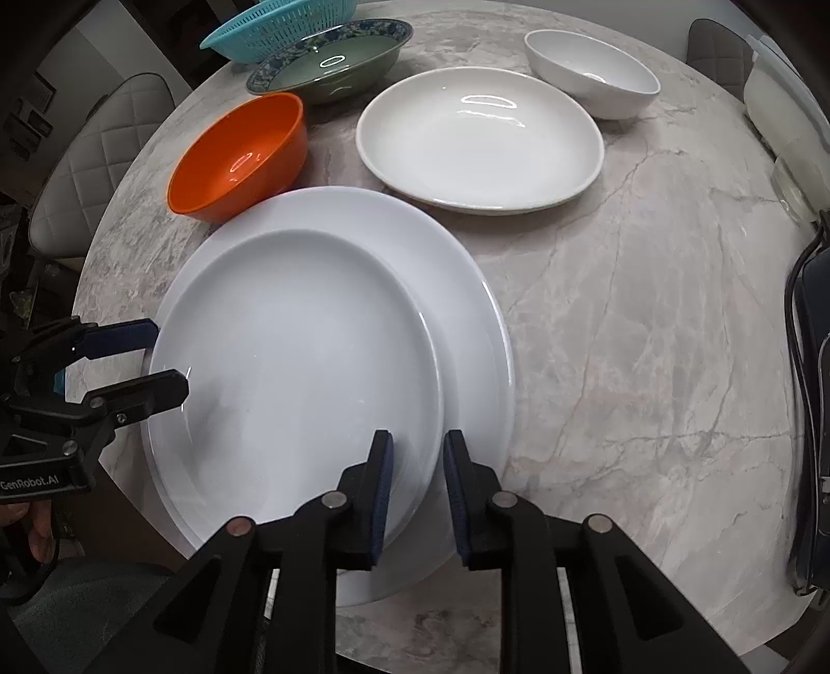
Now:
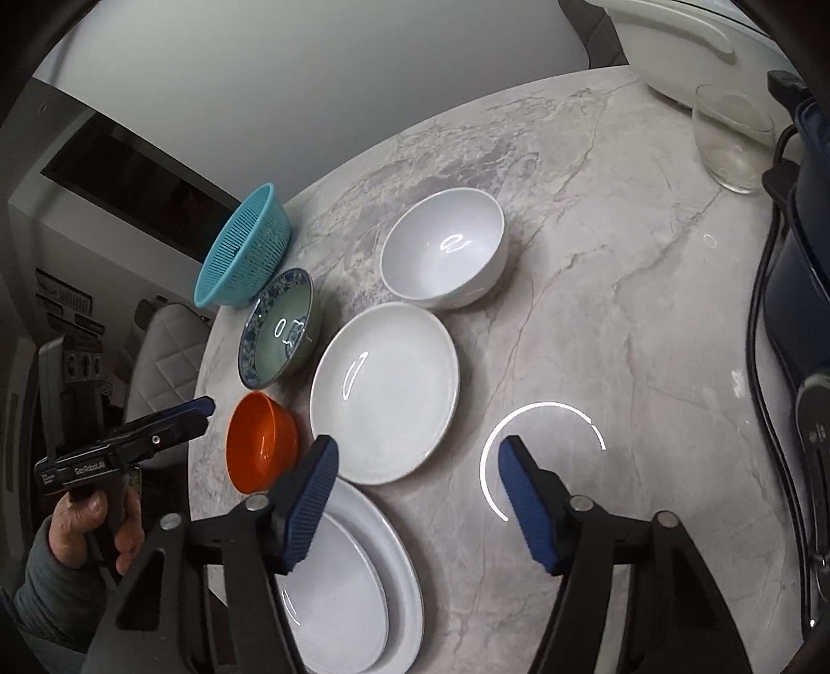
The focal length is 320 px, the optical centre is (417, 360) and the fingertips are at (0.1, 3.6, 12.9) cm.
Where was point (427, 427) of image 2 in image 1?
[535, 187]
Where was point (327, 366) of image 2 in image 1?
[405, 88]
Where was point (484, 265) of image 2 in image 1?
[634, 92]
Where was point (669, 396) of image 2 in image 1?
[744, 286]
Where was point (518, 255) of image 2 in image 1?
[635, 120]
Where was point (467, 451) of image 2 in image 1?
[578, 232]
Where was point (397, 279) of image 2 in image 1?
[545, 52]
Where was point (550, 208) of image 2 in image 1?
[662, 114]
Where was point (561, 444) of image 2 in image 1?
[673, 269]
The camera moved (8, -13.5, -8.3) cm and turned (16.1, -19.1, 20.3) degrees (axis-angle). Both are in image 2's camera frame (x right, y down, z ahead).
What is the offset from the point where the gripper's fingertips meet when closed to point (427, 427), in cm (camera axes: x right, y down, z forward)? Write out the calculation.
Match in image 1: (535, 187)
Lens distortion: too large to triangulate
Depth by eye: about 24.6 cm
Right of the camera = (x - centre x) * depth / focal length = (427 - 417) * 24.6 / 320 = 0.8 cm
Down from the camera = (y - centre y) * depth / focal length = (427 - 360) * 24.6 / 320 = 5.2 cm
From the fingertips = (right, down, depth) - fingertips = (0.8, 5.2, 24.6) - (0.1, 3.6, 12.9) = (0.7, 1.6, 11.7) cm
Is that point where the fingertips would close? no
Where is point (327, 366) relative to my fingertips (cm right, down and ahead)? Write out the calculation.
Match in image 1: (405, 88)
Lens distortion: too large to triangulate
Depth by eye: about 29.9 cm
Right of the camera: about -8.6 cm
Down from the camera: about 0.5 cm
From the fingertips = (right, down, depth) - fingertips = (-8.6, 0.5, 29.9) - (0.1, 3.6, 12.9) = (-8.7, -3.1, 17.0) cm
Is that point where the fingertips would close? no
